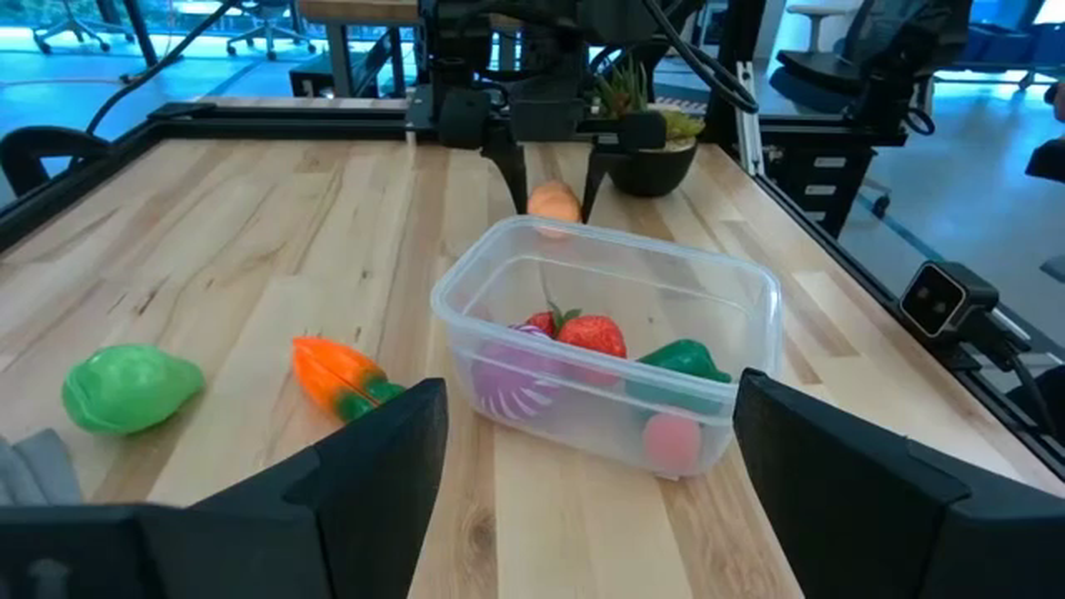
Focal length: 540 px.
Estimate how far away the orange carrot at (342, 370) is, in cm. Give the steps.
True span ≈ 3.7 cm
Endpoints: (314, 401), (360, 352)
Apparent span = √((360 − 314)² + (401 − 352)²) = 67 px
Depth = focal length × true span / apparent span = 540 × 3.7 / 67 = 29.8 cm
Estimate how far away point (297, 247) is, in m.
0.474
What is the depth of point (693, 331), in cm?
35.1
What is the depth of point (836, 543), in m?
0.075
